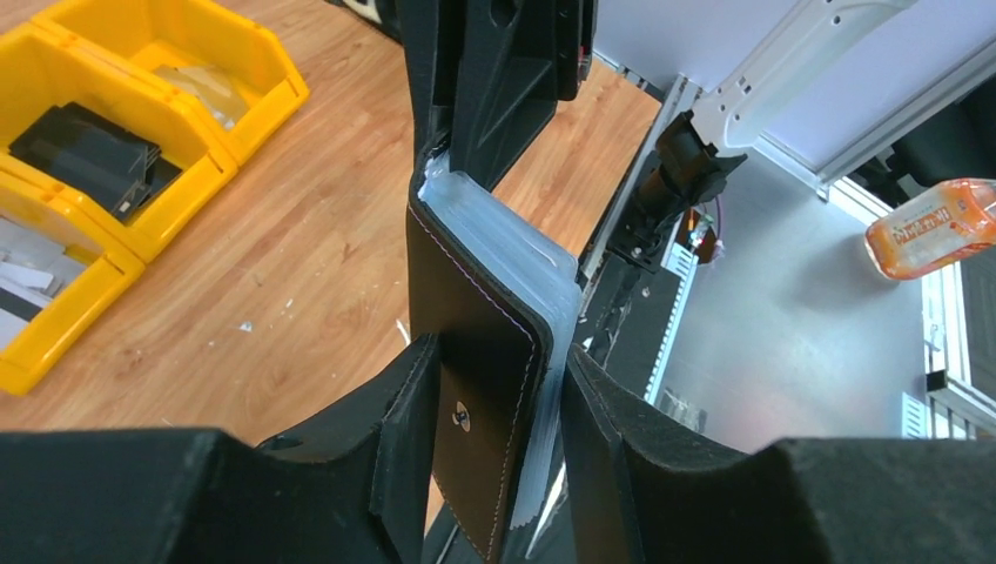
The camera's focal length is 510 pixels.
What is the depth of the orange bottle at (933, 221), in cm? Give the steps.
Physical size ≈ 10.4 cm
Opposite edges: (922, 194), (951, 262)
Size in the image = sqrt((951 - 922)^2 + (262 - 194)^2) = 74 px
Depth = focal length * physical size / size in the image = 510 * 10.4 / 74 = 71.7 cm
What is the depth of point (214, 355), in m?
0.416
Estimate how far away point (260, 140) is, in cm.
48.3
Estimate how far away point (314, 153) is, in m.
0.534
